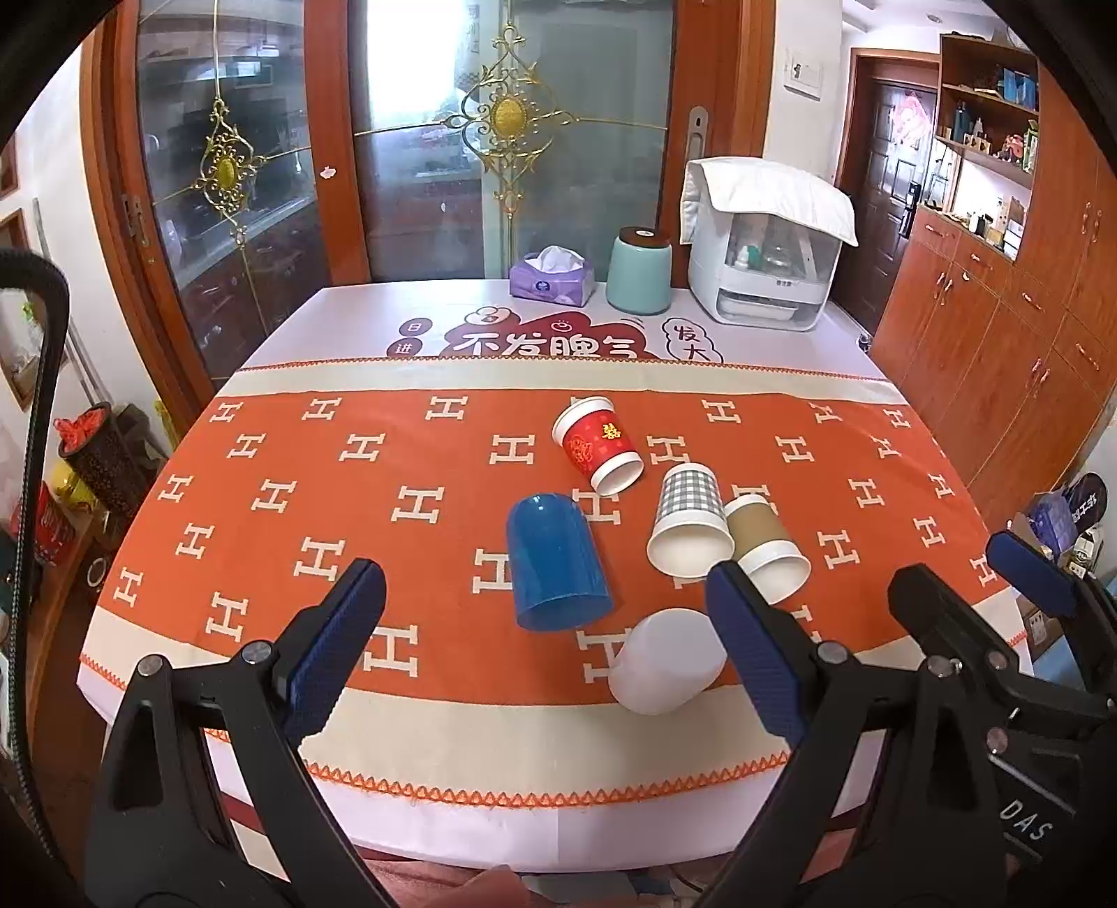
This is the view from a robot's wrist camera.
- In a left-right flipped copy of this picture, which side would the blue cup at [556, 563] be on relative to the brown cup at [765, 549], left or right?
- Right
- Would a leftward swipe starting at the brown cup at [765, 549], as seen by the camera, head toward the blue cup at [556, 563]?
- Yes
